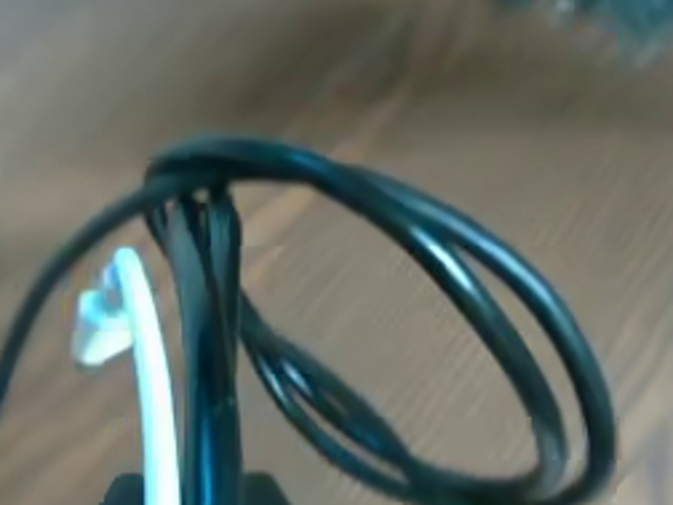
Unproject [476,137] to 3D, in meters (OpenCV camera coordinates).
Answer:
(0.072, -0.062, 0.479)

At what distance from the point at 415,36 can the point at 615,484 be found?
0.265 m

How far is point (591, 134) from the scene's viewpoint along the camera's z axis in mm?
492

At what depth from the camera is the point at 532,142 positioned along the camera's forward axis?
0.484m

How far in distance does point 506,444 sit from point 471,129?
0.175m

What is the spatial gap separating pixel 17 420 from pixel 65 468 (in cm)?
3.0

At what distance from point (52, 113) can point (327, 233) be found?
0.160 m

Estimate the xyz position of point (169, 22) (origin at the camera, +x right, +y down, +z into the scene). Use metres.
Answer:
(-0.097, -0.133, 0.491)

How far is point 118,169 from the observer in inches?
16.97

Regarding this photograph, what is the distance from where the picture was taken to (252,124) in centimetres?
46.1

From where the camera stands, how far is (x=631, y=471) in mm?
392

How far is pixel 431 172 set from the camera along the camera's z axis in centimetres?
46.2

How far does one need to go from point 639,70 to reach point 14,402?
0.389 meters

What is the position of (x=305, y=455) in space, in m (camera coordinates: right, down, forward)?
(-0.014, 0.085, 0.371)

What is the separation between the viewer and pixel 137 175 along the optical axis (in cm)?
43.0

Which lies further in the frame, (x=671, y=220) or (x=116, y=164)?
(x=671, y=220)

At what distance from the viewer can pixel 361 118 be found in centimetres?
47.3

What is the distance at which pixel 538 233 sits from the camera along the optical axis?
1.480 ft

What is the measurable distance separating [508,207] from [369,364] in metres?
0.119
